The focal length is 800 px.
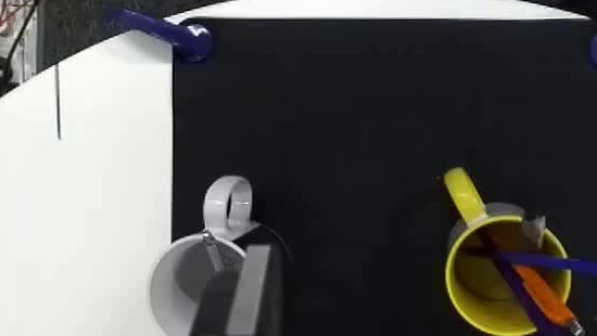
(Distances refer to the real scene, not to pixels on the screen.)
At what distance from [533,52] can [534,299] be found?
0.206m

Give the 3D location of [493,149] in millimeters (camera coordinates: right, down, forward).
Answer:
(150, -15, 600)

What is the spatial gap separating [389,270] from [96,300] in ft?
0.824

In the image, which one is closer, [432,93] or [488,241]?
[488,241]

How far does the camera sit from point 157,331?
2.204 ft

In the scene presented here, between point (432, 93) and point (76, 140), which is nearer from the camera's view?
point (432, 93)

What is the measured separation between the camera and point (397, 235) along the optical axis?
0.622 m

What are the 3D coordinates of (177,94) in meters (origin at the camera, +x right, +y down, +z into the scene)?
(-0.097, -0.059, 0.648)

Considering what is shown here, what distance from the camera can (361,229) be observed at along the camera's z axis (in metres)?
0.628

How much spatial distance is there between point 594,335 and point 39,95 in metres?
0.487

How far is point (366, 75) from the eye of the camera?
614 millimetres

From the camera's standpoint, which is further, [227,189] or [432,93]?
[432,93]

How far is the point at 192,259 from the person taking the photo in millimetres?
576

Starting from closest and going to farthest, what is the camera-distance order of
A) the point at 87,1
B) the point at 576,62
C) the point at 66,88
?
1. the point at 576,62
2. the point at 66,88
3. the point at 87,1

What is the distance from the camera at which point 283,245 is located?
2.102 feet

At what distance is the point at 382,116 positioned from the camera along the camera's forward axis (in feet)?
2.018

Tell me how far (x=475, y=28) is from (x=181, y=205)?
0.274 metres

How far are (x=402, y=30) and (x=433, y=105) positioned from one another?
0.204ft

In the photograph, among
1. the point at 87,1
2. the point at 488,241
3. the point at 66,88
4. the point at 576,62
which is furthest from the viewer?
the point at 87,1

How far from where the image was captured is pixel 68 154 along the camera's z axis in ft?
2.208

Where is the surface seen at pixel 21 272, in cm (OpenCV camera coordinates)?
(-23.6, 9.0, 69.3)

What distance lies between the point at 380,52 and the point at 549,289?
0.227 m

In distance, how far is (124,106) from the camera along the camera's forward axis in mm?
658
